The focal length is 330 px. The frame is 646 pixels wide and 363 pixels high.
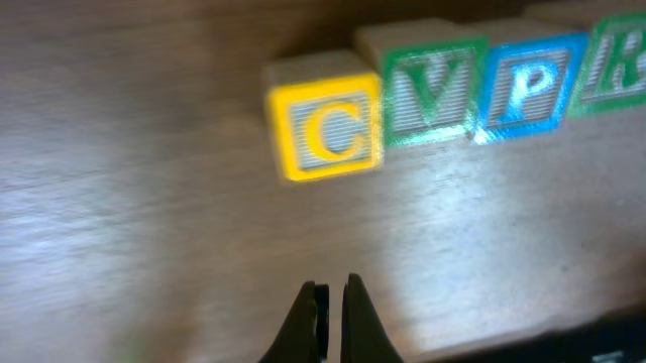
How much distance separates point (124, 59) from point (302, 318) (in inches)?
3.72

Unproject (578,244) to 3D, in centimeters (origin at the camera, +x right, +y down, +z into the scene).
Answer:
(15.4, 3.8, 19.6)

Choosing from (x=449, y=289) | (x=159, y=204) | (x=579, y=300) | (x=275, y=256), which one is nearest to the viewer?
(x=159, y=204)

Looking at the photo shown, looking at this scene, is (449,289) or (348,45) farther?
(449,289)

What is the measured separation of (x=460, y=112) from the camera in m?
0.097

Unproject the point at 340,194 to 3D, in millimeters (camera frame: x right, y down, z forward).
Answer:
(8, 5, 145)

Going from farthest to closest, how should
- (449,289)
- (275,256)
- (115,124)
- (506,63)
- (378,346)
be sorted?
(449,289)
(275,256)
(115,124)
(506,63)
(378,346)

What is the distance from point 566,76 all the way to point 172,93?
0.407ft

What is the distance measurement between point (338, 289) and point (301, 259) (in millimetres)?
33

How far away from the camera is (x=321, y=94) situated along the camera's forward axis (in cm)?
8.7

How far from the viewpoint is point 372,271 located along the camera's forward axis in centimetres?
17.8

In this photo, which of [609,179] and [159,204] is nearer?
[159,204]

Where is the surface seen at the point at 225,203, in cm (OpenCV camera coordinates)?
(-4.1, 0.9, 13.8)

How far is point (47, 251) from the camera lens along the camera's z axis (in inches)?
5.37

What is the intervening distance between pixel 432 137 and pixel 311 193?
0.060 meters

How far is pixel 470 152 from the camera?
0.144 m

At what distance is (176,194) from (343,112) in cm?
8.0

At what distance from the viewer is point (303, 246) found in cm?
15.9

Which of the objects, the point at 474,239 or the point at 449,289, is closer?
the point at 474,239

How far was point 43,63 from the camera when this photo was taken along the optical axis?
9.9cm

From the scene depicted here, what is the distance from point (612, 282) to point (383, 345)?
10.01 inches

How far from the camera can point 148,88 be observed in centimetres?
10.8

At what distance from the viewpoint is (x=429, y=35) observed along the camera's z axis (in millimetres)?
94
